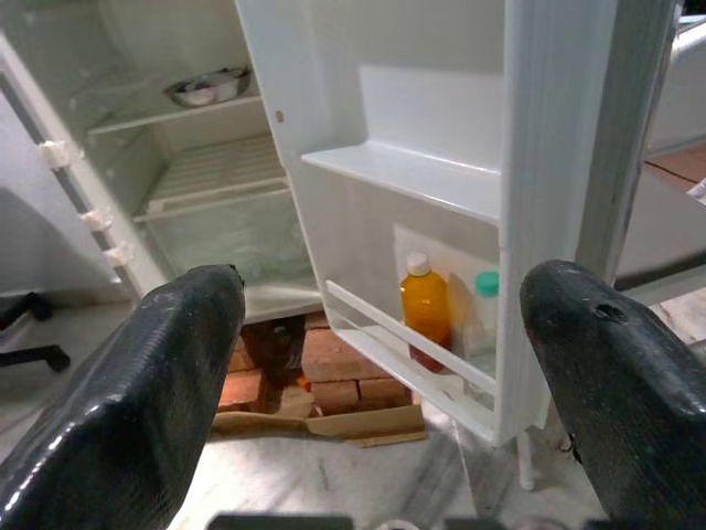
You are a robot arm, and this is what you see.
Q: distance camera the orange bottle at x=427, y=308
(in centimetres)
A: It's about 59.9 centimetres away.
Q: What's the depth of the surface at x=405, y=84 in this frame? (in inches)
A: Somewhere near 18.1 inches.
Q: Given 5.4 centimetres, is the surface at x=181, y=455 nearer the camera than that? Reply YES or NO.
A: NO.
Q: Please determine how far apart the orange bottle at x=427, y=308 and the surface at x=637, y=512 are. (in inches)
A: The distance is about 21.1 inches.
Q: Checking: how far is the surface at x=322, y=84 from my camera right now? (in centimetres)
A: Its depth is about 54.5 centimetres.
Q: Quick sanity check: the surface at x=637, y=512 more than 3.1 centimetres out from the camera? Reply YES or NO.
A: YES.
